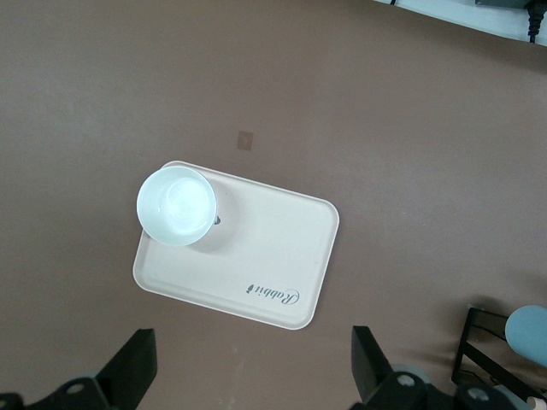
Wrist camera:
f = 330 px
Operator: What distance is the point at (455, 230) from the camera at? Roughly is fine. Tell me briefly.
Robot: From the lens, the point at (455, 230) is about 55 cm away.
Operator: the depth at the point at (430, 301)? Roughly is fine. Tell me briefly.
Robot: The point at (430, 301) has a depth from the camera of 55 cm.
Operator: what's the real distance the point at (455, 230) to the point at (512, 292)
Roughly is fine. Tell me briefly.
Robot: The Euclidean distance from the point at (455, 230) to the point at (512, 292) measures 14 cm.
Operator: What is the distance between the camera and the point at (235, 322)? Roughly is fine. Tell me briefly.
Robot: Measured from the camera, the point at (235, 322) is 55 cm away.
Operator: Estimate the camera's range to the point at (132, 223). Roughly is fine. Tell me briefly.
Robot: Seen from the camera, the point at (132, 223) lies at a depth of 55 cm.
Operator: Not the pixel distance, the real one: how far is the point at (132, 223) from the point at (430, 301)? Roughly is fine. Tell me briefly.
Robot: The distance from the point at (132, 223) to the point at (430, 301) is 51 cm.
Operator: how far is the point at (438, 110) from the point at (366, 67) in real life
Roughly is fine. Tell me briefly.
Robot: The Euclidean distance from the point at (366, 67) to the point at (438, 110) measures 14 cm.
